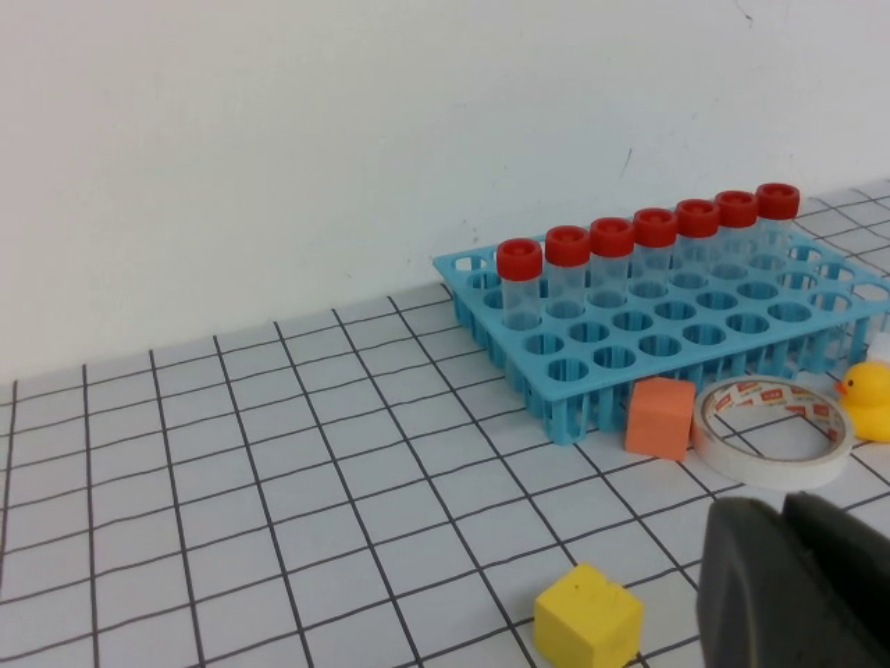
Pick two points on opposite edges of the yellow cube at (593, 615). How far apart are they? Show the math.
Physical size ≈ 4.7 cm
Edge pixels: (534, 615), (643, 615)
Apparent size = 643 - 534 = 109 px
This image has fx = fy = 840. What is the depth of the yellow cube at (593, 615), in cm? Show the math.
Distance from the camera = focal length × physical size / apparent size = 840 × 4.7 / 109 = 36.2 cm
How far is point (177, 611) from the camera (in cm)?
41.3
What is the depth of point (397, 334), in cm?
62.8
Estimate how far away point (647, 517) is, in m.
0.46
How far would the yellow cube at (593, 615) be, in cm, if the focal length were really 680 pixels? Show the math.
Distance from the camera = focal length × physical size / apparent size = 680 × 4.7 / 109 = 29.3 cm
